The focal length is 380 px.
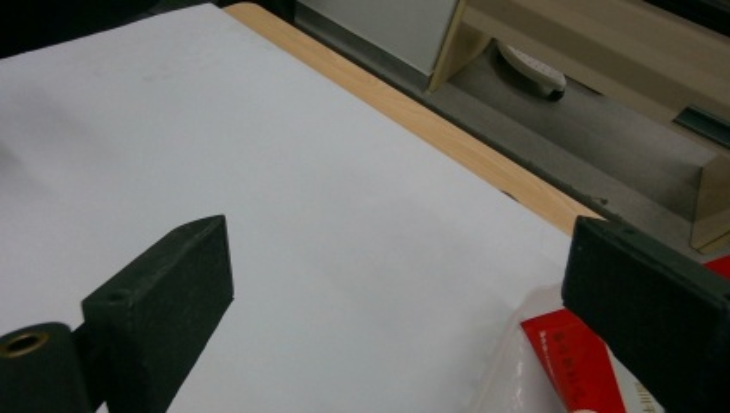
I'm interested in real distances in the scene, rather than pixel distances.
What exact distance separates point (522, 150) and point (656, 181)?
1.902 ft

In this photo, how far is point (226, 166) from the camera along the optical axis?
394mm

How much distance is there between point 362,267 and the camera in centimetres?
34.8

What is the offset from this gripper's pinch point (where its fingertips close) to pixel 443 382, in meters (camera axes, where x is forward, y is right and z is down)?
(0.186, 0.055, 0.135)

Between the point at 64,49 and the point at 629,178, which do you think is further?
the point at 629,178

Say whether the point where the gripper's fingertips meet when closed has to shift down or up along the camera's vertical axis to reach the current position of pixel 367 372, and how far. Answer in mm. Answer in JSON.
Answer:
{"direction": "down", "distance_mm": 124}

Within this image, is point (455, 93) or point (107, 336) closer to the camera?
point (107, 336)

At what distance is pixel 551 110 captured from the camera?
5.573 feet

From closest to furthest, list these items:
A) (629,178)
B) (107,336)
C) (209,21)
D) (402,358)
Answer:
(107,336) < (402,358) < (209,21) < (629,178)

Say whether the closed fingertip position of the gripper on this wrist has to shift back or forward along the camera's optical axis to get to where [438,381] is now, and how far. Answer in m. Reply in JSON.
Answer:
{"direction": "forward", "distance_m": 0.186}

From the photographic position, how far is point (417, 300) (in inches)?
13.30

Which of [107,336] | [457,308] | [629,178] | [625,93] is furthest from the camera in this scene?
[629,178]

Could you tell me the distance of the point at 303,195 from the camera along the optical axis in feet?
1.275

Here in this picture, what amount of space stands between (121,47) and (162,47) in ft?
0.160

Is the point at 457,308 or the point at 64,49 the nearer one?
the point at 457,308

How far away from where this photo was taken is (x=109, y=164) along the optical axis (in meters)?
0.369

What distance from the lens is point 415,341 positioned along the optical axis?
31.5 cm

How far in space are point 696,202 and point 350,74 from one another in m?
1.636

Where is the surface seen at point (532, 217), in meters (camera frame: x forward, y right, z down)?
(0.427, 0.193, 0.013)

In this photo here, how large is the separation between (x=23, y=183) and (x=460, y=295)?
0.415 m

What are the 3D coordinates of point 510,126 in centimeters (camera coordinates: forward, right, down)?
(157.2, 61.7, -33.5)

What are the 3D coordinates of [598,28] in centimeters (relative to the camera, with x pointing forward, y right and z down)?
(115.5, 72.9, -55.4)

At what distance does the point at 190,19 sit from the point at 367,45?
1.213 m

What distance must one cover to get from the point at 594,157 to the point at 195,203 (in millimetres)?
1646

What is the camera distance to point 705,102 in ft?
3.594

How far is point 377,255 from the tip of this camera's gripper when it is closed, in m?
0.251

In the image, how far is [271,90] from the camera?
48.4cm
